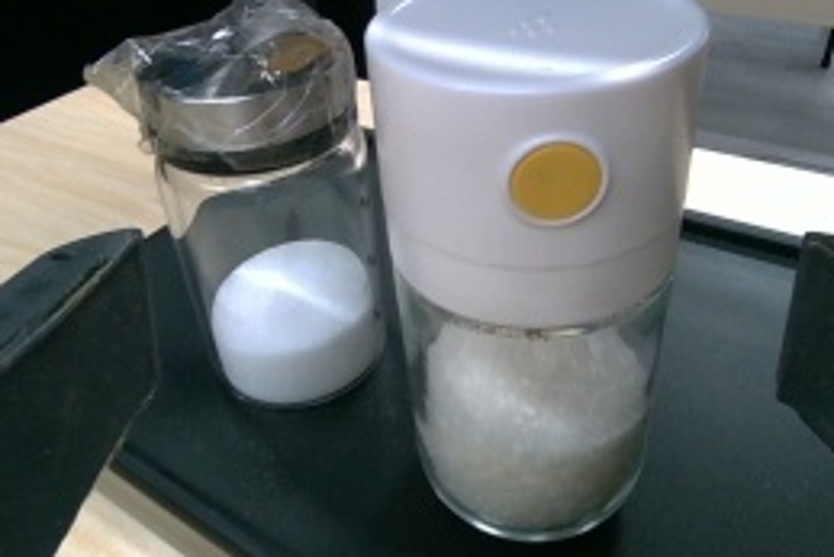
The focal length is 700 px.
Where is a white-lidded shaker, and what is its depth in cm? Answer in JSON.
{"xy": [536, 249], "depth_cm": 11.7}
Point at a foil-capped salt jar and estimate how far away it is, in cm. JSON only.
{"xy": [275, 236], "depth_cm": 18.2}
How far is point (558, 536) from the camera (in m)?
0.172
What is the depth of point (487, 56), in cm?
11.2
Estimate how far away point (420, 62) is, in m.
0.113
